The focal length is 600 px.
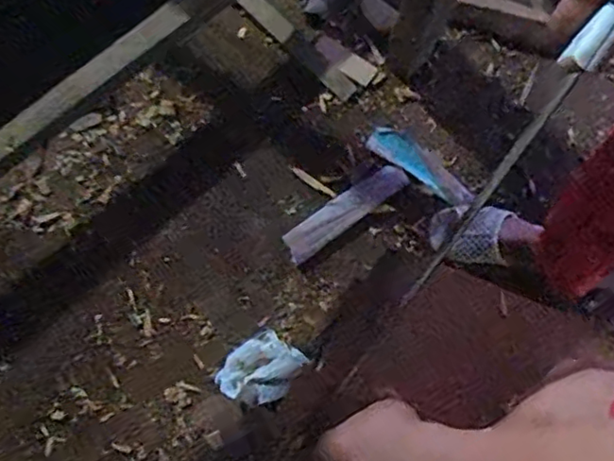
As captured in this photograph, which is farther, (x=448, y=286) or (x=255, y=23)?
(x=255, y=23)

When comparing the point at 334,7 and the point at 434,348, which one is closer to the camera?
the point at 434,348

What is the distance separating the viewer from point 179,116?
1027 millimetres

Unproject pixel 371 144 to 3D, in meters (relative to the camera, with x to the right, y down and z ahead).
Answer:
(0.110, -0.147, 1.026)

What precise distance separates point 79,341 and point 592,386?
0.754 meters

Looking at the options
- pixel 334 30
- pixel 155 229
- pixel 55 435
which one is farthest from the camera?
pixel 334 30

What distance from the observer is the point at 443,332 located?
0.915 meters

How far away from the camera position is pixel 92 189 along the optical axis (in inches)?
38.93

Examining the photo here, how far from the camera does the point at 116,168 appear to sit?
3.289ft

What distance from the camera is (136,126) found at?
1014 mm

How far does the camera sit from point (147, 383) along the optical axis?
3.000ft

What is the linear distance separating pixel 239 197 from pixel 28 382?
0.427m

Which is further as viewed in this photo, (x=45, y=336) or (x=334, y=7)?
(x=334, y=7)

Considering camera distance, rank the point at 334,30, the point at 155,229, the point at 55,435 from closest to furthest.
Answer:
the point at 55,435 → the point at 155,229 → the point at 334,30

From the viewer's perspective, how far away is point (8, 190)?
969mm

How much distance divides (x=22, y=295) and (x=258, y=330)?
372mm

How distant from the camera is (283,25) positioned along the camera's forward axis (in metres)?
1.057

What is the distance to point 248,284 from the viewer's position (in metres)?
0.954

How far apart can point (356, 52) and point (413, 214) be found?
0.321 m

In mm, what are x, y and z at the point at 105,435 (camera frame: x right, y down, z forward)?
(-299, 303, 892)

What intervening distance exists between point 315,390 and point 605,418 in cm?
59.9

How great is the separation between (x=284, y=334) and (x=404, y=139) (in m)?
0.390

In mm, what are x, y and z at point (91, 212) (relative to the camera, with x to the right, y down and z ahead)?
(-353, -30, 982)
